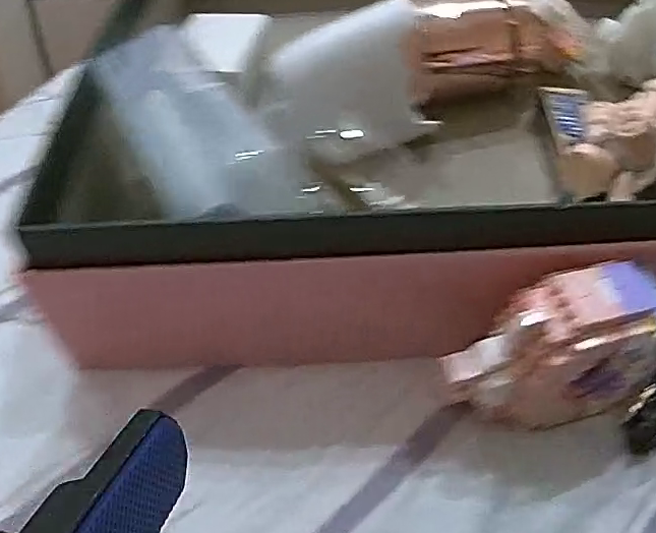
Question: Depth to the block toy at [572, 344], please. In cm, please. No need to be exact. Number only.
Answer: 14

Question: How far away from the viewer does the box at [455, 278] sit, in cm? No need to be exact. Number only.
Answer: 16

Question: Camera distance of the rose-gold cylinder at [465, 49], in cm? No need to be exact. Number only.
Answer: 23

Question: Could you estimate how far point [442, 42] is from the camera, in cm? No need to be exact. Number only.
Answer: 22

Question: Estimate how far from the lens point [257, 232] is. In cm, please. No need to be exact. Number only.
Answer: 15

